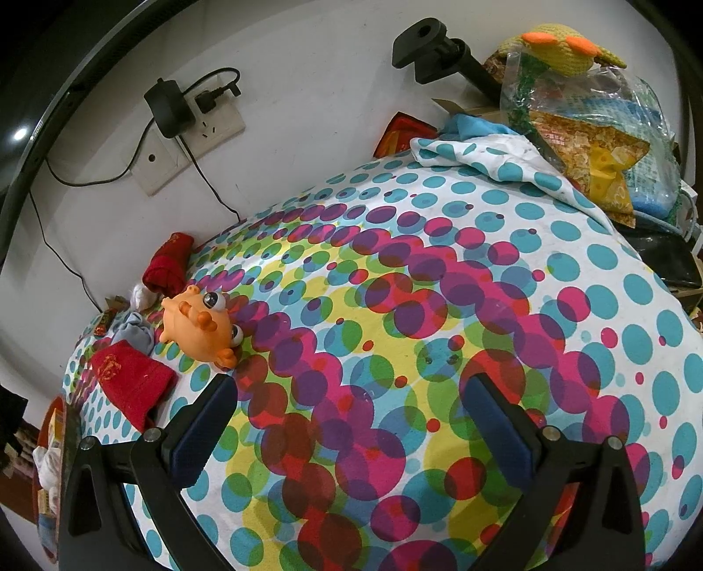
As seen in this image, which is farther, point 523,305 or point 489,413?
point 523,305

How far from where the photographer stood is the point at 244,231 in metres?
0.329

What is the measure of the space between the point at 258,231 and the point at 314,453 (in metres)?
0.266

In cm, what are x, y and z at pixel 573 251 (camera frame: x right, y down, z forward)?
(14.7, -3.1, 13.2)

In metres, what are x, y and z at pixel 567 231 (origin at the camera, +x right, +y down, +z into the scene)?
(0.155, -0.048, 0.143)

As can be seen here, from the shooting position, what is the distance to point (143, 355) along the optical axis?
0.666ft

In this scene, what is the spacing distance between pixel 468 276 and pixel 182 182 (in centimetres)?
36.0

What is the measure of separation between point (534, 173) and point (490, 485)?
0.219 metres

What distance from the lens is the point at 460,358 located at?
0.411 feet

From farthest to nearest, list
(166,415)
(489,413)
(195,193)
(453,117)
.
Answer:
(195,193)
(453,117)
(166,415)
(489,413)

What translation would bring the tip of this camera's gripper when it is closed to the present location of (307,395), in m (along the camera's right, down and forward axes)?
(-0.025, 0.018, 0.015)

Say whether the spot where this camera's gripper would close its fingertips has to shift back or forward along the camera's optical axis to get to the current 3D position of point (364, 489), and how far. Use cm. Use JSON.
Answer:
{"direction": "back", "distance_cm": 2.9}

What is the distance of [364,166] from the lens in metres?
0.321

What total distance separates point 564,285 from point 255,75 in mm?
362

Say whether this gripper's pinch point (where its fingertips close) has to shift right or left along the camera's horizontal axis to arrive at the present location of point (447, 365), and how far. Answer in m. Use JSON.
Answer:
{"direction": "right", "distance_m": 0.047}

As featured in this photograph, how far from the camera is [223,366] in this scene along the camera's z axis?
17.0 centimetres

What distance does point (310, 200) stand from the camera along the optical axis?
0.310 meters

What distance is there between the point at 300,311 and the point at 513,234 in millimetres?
162

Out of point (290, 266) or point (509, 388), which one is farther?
point (290, 266)

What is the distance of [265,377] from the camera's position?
0.164 m

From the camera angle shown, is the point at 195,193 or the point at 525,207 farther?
the point at 195,193

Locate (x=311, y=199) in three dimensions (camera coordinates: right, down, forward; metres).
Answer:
(-0.048, -0.120, 0.311)

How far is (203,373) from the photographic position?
188 millimetres

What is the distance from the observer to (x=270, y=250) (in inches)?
10.53

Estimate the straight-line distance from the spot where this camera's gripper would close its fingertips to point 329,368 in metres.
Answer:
0.026

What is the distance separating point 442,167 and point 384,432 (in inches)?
10.36

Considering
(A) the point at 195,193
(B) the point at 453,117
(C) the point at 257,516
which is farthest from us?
(A) the point at 195,193
